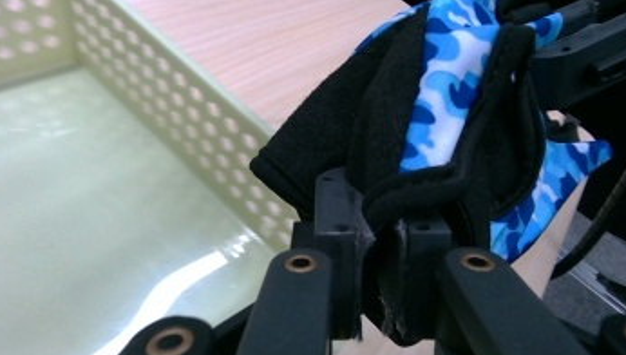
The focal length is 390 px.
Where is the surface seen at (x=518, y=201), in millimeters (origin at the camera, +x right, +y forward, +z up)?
(50, 94, -6)

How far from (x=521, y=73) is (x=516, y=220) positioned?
0.126ft

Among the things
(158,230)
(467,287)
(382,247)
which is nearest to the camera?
(467,287)

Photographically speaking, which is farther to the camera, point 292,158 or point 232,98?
point 232,98

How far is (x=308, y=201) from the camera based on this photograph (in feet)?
0.320

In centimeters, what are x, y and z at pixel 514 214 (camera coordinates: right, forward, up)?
(5.3, 10.0, -1.0)

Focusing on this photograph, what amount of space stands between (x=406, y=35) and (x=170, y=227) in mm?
207

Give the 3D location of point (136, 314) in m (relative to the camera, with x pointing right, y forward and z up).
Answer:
(-0.095, 0.218, -0.074)

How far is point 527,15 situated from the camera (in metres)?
0.135

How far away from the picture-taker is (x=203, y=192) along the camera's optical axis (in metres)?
0.274

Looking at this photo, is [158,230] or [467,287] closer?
[467,287]

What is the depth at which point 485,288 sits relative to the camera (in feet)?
0.197

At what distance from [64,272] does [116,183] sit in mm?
63

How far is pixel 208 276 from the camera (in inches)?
9.49

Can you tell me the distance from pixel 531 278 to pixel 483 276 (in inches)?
11.84

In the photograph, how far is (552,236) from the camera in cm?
35.3

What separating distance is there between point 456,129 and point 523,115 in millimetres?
22

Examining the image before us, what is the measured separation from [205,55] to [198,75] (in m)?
0.157

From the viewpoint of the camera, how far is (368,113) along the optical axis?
0.090 metres

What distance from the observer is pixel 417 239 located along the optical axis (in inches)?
2.89

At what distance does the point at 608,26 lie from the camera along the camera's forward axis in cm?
12.6

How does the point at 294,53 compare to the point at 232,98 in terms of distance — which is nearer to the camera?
the point at 232,98

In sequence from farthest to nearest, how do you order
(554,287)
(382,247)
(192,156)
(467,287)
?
(554,287)
(192,156)
(382,247)
(467,287)
